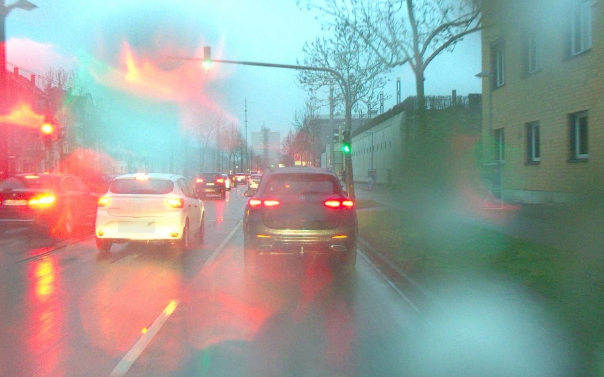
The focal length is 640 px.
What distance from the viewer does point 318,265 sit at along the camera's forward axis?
375 inches

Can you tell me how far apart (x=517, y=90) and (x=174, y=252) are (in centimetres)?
1883

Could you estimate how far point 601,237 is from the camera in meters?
12.5

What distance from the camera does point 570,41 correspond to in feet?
71.0

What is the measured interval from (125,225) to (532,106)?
58.7 feet

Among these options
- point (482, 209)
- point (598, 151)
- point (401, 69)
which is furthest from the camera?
point (482, 209)

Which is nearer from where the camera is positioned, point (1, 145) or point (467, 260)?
point (467, 260)

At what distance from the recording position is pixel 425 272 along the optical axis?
30.0 ft

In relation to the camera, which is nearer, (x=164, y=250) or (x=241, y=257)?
(x=241, y=257)

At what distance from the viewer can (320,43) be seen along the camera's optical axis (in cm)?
2767

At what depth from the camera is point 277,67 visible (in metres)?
24.8

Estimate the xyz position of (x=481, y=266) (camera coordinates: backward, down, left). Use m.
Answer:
(-9.21, 1.07, -2.57)

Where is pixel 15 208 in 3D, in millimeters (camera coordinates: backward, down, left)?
(-14469, 436, 6451)

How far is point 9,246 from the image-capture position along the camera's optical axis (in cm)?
1435

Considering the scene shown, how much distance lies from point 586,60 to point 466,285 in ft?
49.1

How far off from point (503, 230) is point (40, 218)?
10113 millimetres

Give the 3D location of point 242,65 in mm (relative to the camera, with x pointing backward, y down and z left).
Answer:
(-24777, -4567, 2295)

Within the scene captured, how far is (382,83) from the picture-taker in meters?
28.5

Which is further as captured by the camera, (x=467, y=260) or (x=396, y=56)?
(x=396, y=56)

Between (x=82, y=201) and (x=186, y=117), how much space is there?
158ft

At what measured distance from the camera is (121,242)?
11618 millimetres

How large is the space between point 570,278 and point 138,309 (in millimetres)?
7317

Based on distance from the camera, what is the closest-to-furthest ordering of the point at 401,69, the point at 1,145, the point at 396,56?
the point at 401,69, the point at 396,56, the point at 1,145
